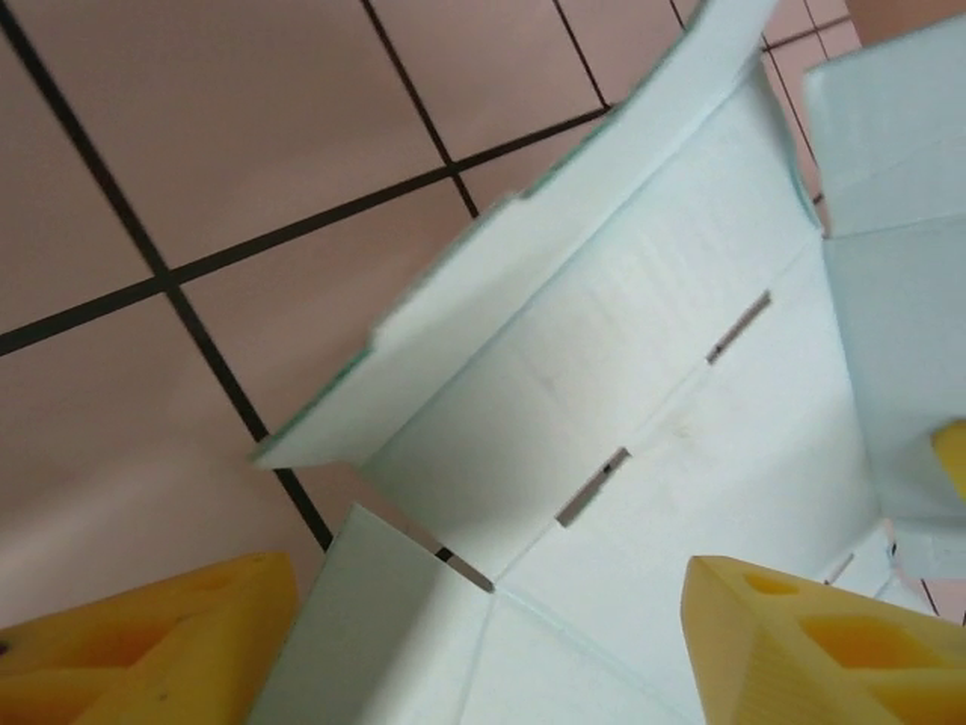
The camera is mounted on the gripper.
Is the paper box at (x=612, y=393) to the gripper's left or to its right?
right
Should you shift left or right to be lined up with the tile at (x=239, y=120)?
left
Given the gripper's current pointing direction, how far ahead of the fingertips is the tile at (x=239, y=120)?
10.3 cm
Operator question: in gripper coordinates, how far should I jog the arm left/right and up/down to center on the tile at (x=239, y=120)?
left 6.7 cm, up 6.1 cm
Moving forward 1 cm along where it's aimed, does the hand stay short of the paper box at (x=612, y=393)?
yes
